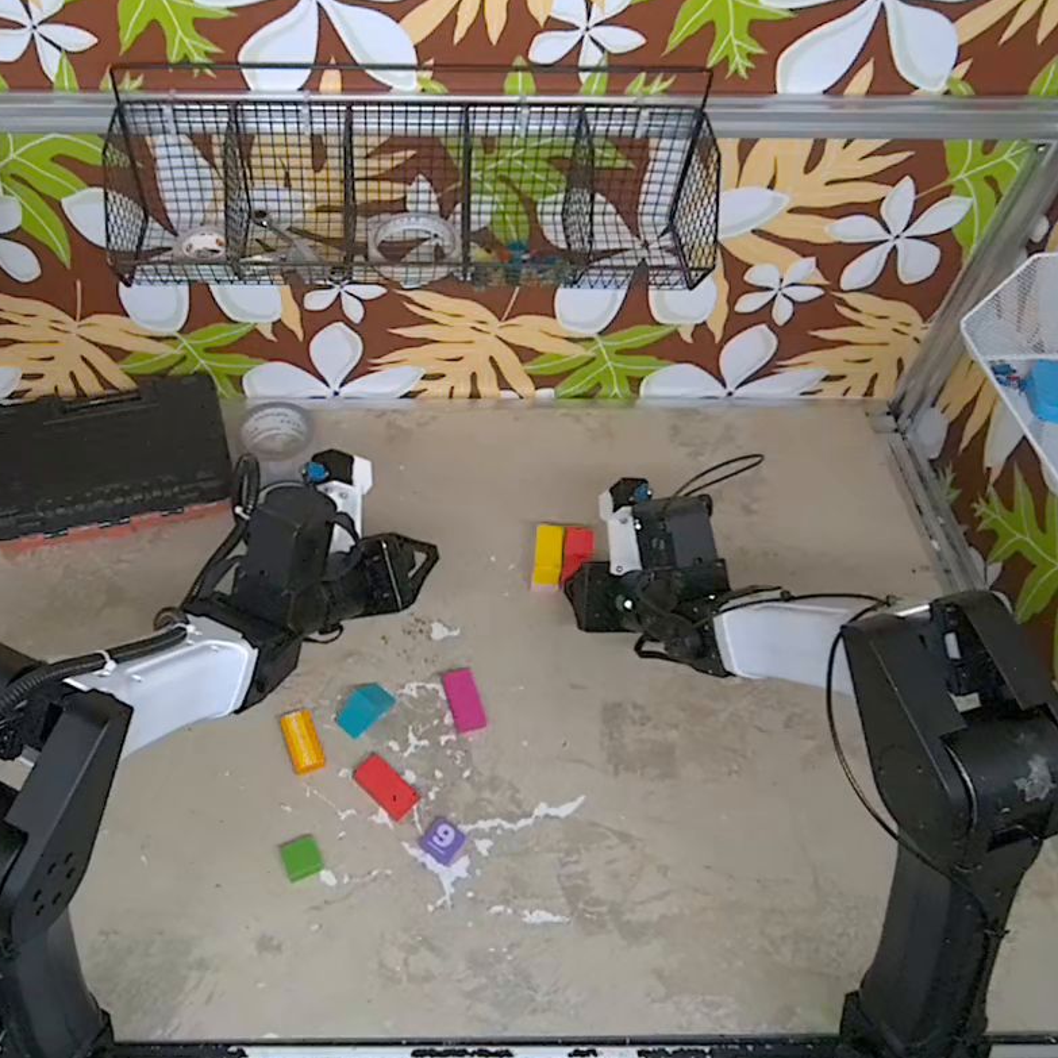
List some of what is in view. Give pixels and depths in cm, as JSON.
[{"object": "purple number nine cube", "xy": [443, 839], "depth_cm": 87.6}, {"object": "magenta block", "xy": [458, 684], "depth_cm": 99.2}, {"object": "red rectangular block", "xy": [376, 773], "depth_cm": 93.8}, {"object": "teal block", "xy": [362, 706], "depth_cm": 95.1}, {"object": "orange supermarket block", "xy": [301, 734], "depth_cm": 94.6}, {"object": "green square block", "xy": [300, 855], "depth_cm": 88.0}]
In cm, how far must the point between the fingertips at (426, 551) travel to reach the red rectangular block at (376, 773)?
21.6
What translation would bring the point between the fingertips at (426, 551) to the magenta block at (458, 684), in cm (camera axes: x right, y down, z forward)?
3.5, 13.6, 6.8
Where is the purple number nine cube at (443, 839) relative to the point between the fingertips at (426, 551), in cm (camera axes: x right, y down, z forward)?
1.4, 25.2, -4.8
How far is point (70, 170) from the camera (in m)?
1.015
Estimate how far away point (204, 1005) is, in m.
0.809
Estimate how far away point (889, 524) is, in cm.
114.2
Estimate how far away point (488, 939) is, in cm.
83.7
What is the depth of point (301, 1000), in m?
0.811
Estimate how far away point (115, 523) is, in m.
1.069
